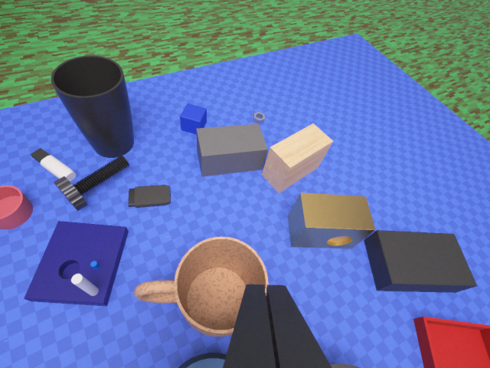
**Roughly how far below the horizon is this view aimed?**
56°

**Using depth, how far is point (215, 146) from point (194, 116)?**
71 mm

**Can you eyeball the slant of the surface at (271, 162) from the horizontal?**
90°

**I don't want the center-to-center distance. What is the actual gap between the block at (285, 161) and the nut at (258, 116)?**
72 mm

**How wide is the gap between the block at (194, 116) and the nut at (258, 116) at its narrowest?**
71 mm

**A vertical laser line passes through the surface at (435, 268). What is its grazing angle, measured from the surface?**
90°

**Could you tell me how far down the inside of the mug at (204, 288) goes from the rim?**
65 mm

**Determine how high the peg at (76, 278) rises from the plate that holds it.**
44 mm

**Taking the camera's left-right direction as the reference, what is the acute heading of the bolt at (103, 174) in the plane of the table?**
48°

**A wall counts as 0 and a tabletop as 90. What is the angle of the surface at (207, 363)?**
88°

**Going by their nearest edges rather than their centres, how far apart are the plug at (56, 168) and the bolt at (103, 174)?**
11 mm

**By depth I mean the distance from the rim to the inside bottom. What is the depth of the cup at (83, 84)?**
96 mm

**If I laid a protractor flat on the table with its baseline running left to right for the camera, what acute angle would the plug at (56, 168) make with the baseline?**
33°

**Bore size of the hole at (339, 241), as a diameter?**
27 mm

